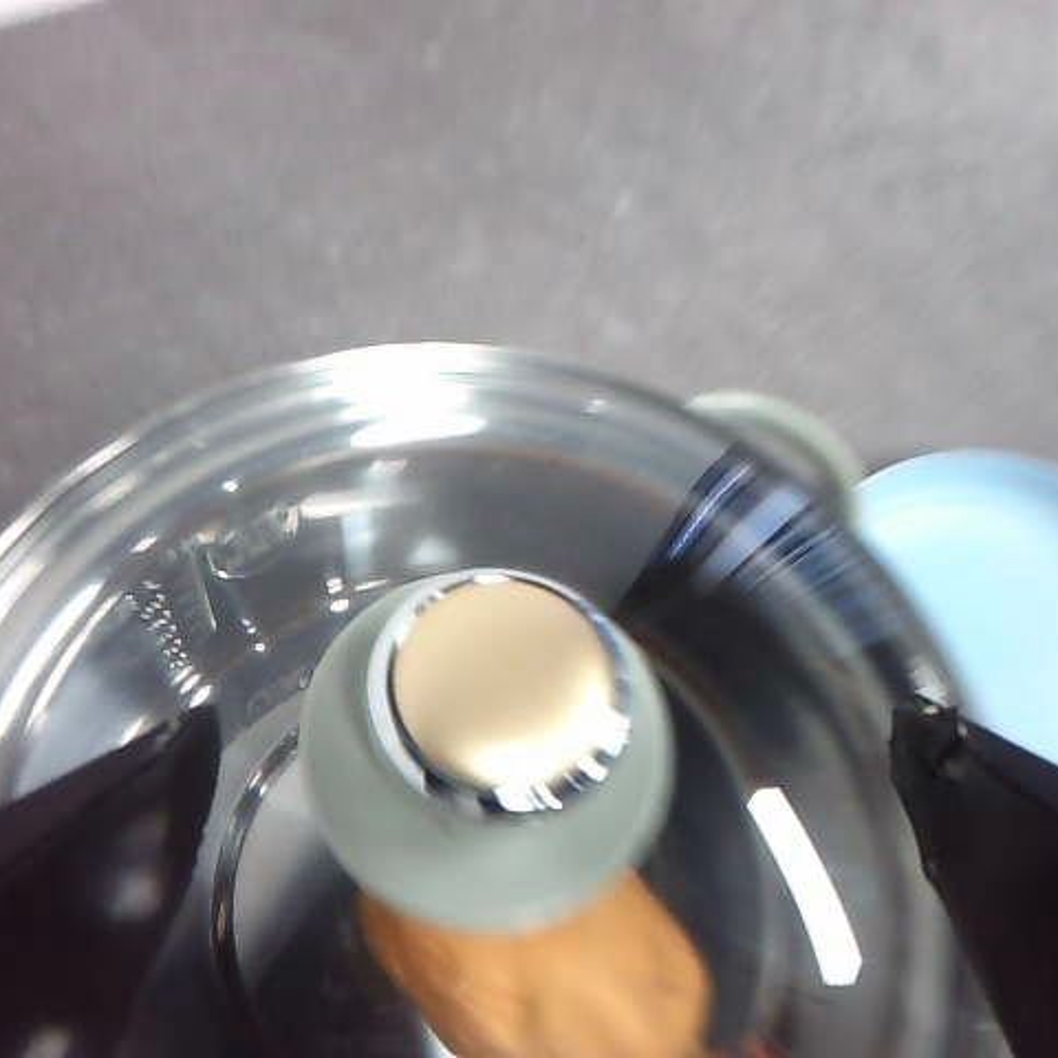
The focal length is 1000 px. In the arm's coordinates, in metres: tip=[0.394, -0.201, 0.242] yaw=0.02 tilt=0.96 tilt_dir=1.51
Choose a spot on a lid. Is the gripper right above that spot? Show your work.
Lid: at (761, 765)
Going straight down, the gripper lands at: (521, 868)
Error right in the image ≈ 0.081 m
Error up in the image ≈ 0.061 m
Image right, in the arm's axes = (cos(yaw), sin(yaw)) = (cos(0.02), sin(0.02)) = (1.000, 0.020)
Image up, in the arm's axes = (-sin(yaw), cos(yaw)) = (-0.020, 1.000)
Move = error right · image right + error up · image up = 0.081 · (1.000, 0.020) + 0.061 · (-0.020, 1.000) = (0.080, 0.063) m
Target = tip + move = (0.394, -0.201) + (0.080, 0.063) = (0.474, -0.138) m
Length of the move = √(0.080² + 0.063²) = 0.102 m
Lined up (within 0.02 m)? 0.102 ≥ 0.02, so no
